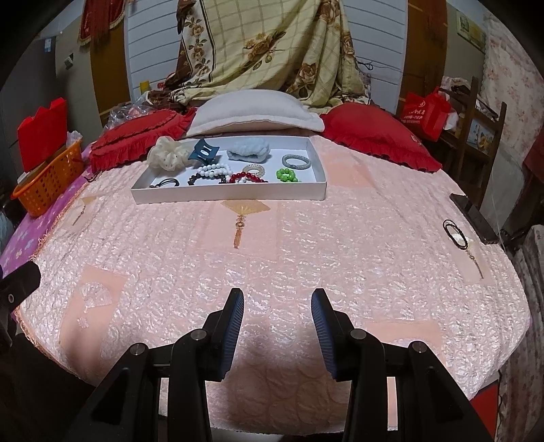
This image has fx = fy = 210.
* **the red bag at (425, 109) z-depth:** 777 millimetres
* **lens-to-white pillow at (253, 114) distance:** 485 millimetres
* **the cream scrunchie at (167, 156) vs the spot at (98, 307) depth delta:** 172 millimetres
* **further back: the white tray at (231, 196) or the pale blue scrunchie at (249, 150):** the pale blue scrunchie
